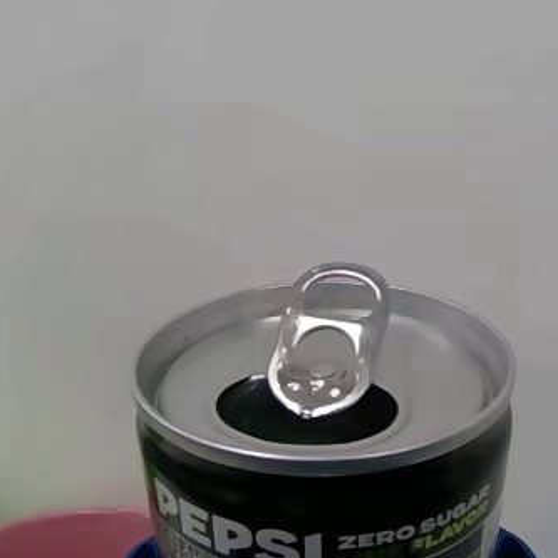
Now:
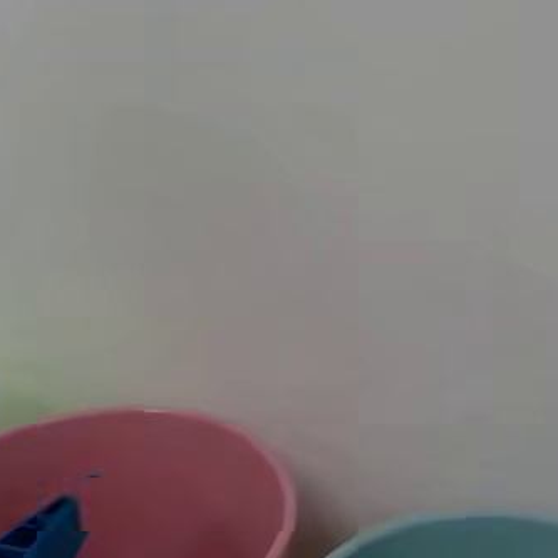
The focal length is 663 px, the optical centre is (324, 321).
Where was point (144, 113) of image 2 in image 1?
[92, 226]
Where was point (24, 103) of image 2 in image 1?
out of view
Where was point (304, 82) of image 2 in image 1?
[236, 198]
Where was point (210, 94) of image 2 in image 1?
[151, 209]
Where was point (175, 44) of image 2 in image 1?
[116, 164]
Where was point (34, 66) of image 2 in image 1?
out of view
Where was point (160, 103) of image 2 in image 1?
[106, 217]
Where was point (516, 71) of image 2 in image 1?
[427, 185]
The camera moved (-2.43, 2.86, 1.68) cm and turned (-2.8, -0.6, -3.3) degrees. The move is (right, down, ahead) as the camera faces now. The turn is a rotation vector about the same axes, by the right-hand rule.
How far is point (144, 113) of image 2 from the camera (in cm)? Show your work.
Match in image 1: (92, 226)
Lens distortion: small
Corrected for the turn = (92, 226) rotated by (2.8, 0.6, 3.3) degrees = (105, 180)
Shift in y = 180 - 113 = 67 px
Pixels from centre = 180 - 321 = -141 px
Depth = (focal length * move down - pixels from centre * move ahead) / shift = (663 * 2.86 - (-141) * 1.68) / 67 = (1896.18 - (-236.88)) / 67 = 2133.06 / 67 = 31.8 cm
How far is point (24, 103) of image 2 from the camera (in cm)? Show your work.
Match in image 1: out of view, so can't triangulate
Depth by eye ≈ 33.8 cm
